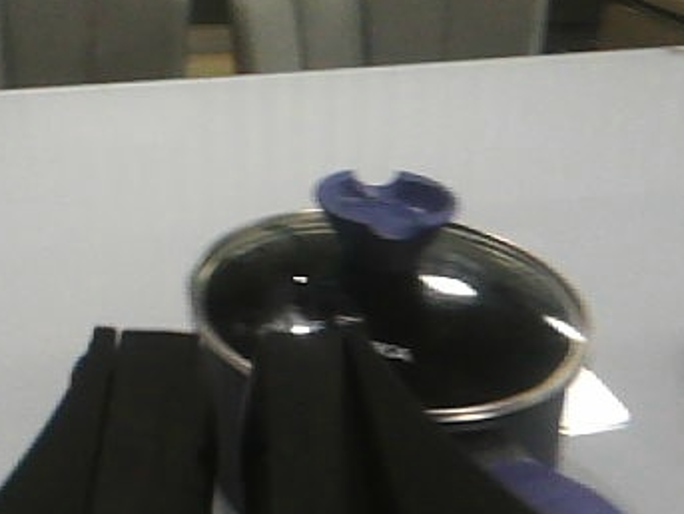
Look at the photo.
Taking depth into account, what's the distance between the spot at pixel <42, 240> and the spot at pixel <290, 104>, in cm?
32.9
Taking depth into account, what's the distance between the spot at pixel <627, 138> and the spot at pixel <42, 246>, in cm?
51.4
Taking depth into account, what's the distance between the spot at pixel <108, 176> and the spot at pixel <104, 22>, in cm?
65.2
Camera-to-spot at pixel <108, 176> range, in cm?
73.4
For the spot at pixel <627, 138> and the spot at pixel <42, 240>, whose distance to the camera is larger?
spot at pixel <627, 138>
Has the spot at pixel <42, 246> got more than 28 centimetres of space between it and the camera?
yes
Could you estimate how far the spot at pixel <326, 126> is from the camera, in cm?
85.5
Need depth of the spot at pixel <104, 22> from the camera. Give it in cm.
131.1
